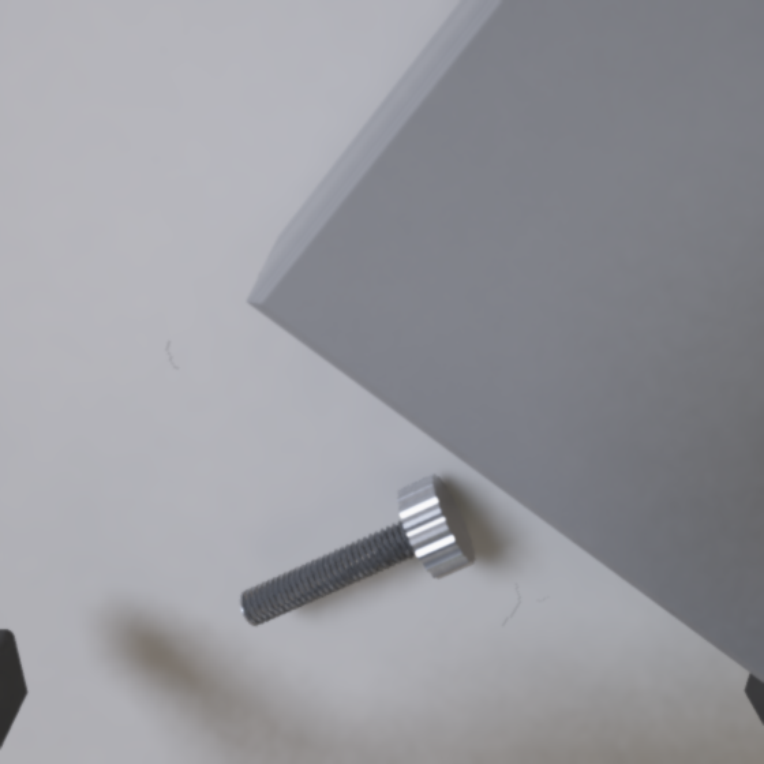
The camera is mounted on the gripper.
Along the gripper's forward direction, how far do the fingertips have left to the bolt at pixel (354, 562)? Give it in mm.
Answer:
7 millimeters
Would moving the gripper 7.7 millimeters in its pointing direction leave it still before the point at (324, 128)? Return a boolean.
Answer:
true
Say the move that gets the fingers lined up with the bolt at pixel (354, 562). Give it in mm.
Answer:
left by 6 millimeters / up by 12 millimeters
